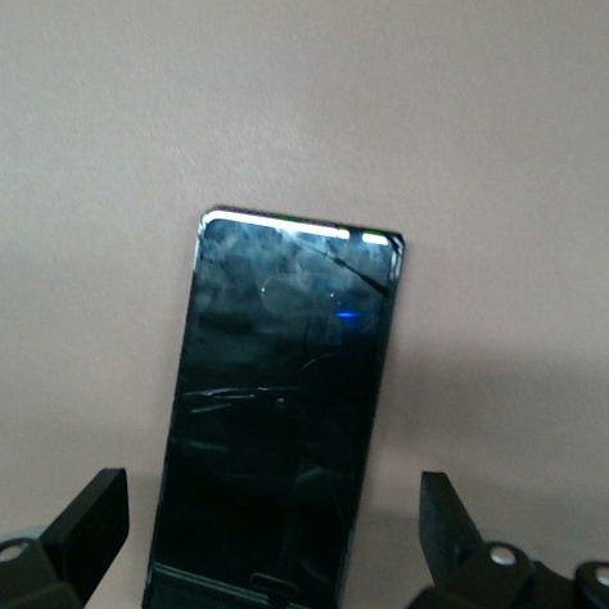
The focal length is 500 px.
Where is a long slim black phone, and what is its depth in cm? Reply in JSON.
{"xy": [275, 405], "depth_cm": 18.2}
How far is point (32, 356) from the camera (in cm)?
19.4
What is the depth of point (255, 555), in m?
0.185
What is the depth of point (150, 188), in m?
0.187
